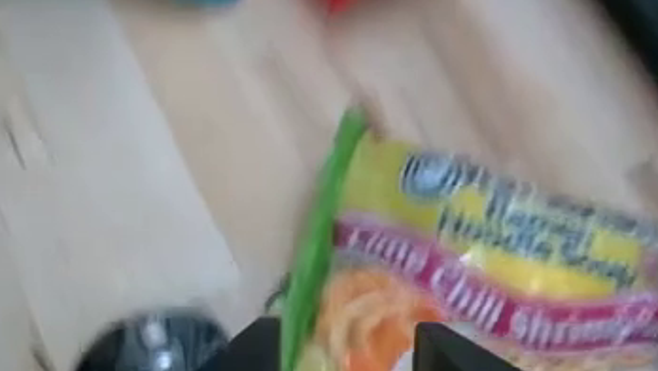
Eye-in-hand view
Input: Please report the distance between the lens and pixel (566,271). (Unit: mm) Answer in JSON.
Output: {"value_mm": 208}
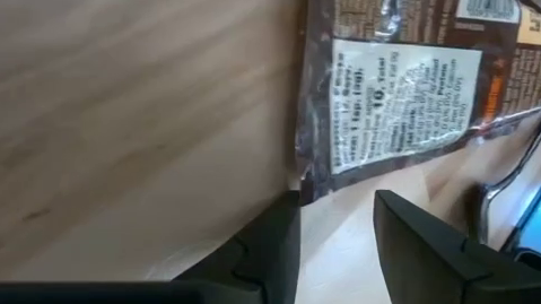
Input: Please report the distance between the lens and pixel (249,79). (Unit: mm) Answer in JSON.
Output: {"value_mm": 92}
